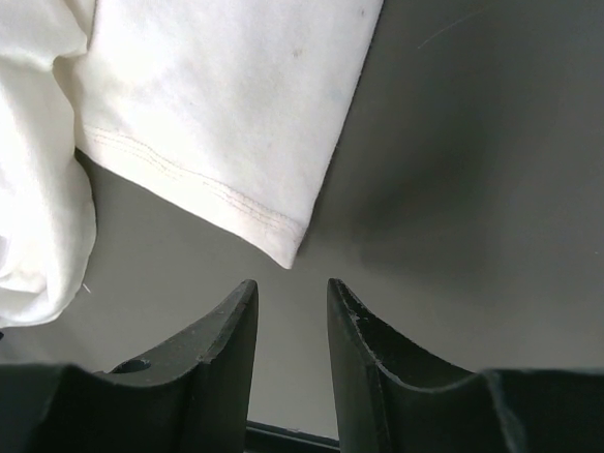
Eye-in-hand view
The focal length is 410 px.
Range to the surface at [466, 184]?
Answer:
about 119 millimeters
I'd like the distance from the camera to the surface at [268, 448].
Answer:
about 285 millimeters
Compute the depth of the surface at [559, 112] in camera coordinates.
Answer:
about 99 millimeters
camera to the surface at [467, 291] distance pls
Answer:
about 138 millimeters
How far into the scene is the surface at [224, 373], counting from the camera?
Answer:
about 80 millimeters
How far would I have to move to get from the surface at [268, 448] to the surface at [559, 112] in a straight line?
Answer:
about 278 millimeters
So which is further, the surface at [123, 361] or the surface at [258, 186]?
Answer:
the surface at [123, 361]
